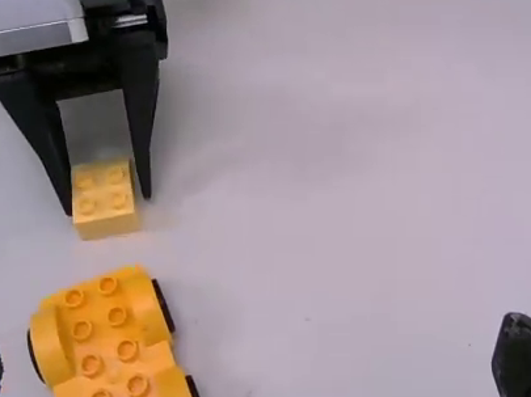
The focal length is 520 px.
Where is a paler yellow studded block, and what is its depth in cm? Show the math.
Pixel: (104, 211)
Endpoints: (95, 162), (108, 234)
Span in the image = sqrt((108 - 95)**2 + (234 - 162)**2) = 73 px
Physical span ~ 4.0 cm
Distance = focal length * physical span / span in the image = 520 * 4.0 / 73 = 28.5 cm
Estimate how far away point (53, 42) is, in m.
0.20
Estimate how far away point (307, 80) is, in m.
0.35
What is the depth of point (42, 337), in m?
0.21
